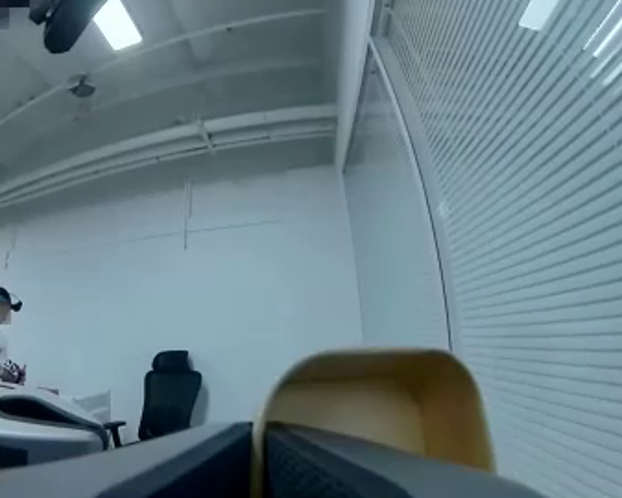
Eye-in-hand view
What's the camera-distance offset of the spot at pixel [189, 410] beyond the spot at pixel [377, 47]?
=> Approx. 0.62 metres
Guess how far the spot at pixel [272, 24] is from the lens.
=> Approx. 1.98 metres
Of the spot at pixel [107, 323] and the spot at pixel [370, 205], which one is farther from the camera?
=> The spot at pixel [107, 323]
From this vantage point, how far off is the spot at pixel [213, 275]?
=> Approx. 2.13 metres
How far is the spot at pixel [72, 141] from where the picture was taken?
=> Approx. 2.17 metres
